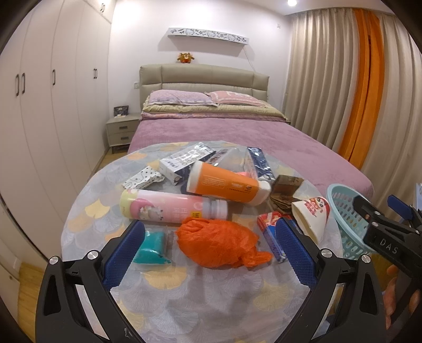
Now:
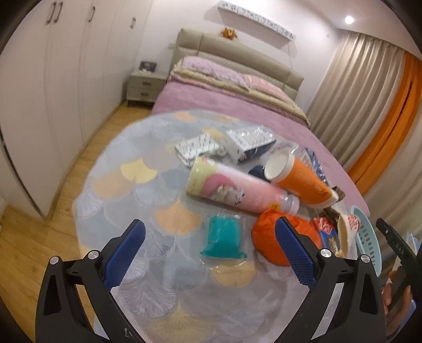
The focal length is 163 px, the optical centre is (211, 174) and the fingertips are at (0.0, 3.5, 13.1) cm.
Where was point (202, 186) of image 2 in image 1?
[129, 211]
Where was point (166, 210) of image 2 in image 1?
[113, 234]
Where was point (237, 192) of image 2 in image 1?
[155, 209]
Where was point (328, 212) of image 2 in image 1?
[279, 204]
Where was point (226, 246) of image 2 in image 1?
[148, 254]
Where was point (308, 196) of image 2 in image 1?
[234, 196]
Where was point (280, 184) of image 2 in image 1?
[198, 193]
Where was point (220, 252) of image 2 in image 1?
[145, 259]
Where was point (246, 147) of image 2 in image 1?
[178, 168]
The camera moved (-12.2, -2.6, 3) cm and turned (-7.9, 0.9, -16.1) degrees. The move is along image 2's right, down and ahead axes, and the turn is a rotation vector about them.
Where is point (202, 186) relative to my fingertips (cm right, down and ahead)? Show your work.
In image 1: (129, 211)
Lens distortion: too large to triangulate
Depth by eye ≈ 18.8 cm
Right of the camera = (x - centre x) · depth / focal length = (202 - 211) · 18.8 / 163 = -1.0 cm
Down from the camera = (y - centre y) · depth / focal length = (186 - 174) · 18.8 / 163 = 1.4 cm
Offset = (right, down, depth) - fingertips = (-1.0, 1.4, 18.8) - (0.0, 3.5, 13.1) = (-1.0, -2.1, 5.7) cm
Would the fingertips close on that exact spot? no
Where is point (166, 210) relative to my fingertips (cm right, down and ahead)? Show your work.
In image 1: (113, 234)
Lens distortion: too large to triangulate
Depth by eye ≈ 18.9 cm
Right of the camera ≈ -5.4 cm
Down from the camera ≈ 4.4 cm
Offset = (right, down, depth) - fingertips = (-5.4, 4.4, 18.9) - (0.0, 3.5, 13.1) = (-5.4, 0.9, 5.8) cm
Would the fingertips close on that exact spot? no
